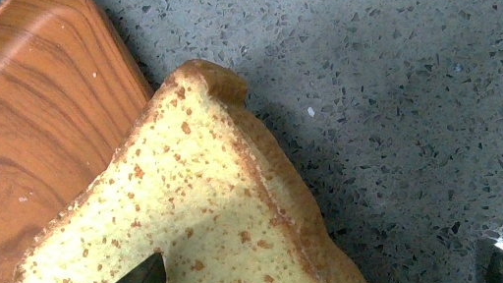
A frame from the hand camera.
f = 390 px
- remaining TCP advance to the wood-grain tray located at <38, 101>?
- 7.7 centimeters.
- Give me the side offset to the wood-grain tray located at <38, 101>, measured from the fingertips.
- Left by 11.0 centimeters.
